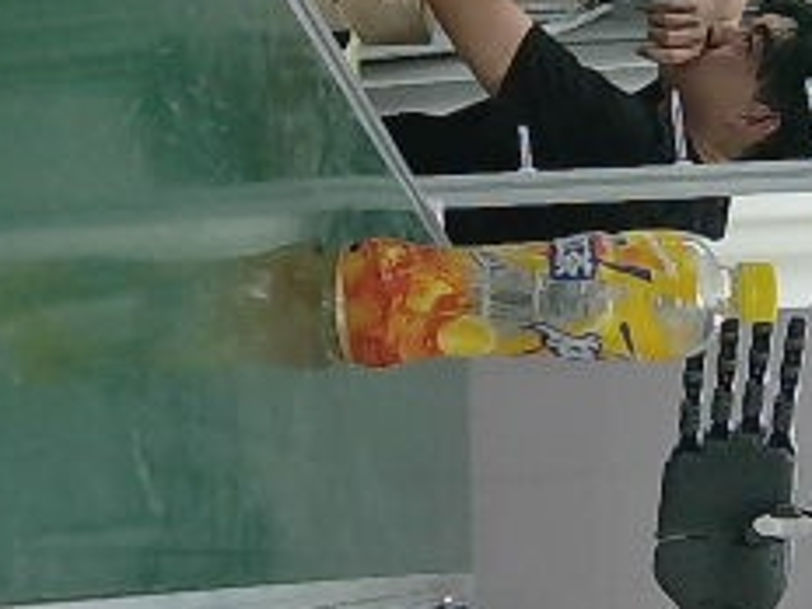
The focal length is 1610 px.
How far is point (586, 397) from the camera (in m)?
1.704
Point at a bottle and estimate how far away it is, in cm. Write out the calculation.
Location: (638, 292)
Edges: (553, 244), (556, 356)
Span in pixels = √((556 - 553)² + (356 - 244)²) = 112 px
Actual span ≈ 6.1 cm
Distance from the camera = focal length × actual span / span in pixels = 1610 × 6.1 / 112 = 87.7 cm
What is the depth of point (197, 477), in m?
0.539
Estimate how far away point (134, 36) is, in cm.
48.4
